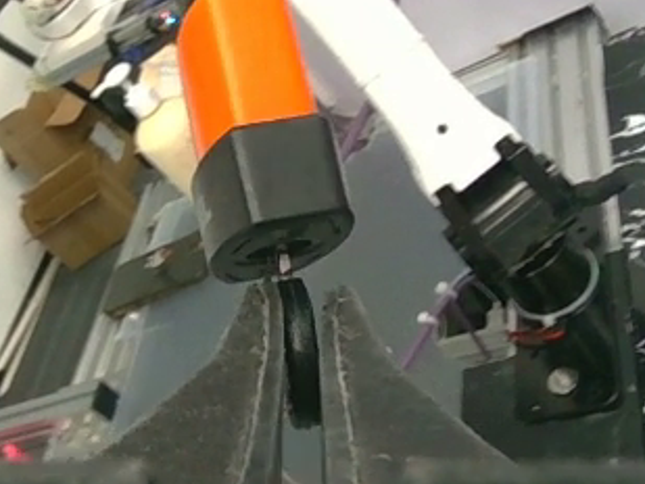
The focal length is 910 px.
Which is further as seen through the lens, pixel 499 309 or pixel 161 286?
pixel 161 286

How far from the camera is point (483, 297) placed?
2.158 ft

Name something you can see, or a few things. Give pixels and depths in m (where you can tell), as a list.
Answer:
- orange padlock [257, 101]: 0.137 m
- thin dark key [299, 357]

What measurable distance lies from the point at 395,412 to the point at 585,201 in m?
0.513

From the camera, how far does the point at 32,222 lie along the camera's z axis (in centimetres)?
272.7

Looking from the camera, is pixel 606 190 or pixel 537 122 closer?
pixel 606 190

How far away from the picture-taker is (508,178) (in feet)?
1.791

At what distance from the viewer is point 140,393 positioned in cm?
87.8

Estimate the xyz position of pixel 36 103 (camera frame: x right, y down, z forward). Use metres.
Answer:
(-0.883, -0.431, 2.771)

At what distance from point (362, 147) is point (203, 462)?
32.96 inches

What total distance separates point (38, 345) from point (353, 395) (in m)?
2.682

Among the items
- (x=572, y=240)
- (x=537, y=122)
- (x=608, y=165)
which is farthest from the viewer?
(x=537, y=122)

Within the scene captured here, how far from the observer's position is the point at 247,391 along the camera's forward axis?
97 mm

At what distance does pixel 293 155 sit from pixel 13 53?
177.5cm

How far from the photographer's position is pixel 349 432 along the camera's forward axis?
86 millimetres

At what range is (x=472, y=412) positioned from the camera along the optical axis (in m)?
0.637

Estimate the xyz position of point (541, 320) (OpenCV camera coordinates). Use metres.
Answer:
(0.146, 0.051, 0.608)

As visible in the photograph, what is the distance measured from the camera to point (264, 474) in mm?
76
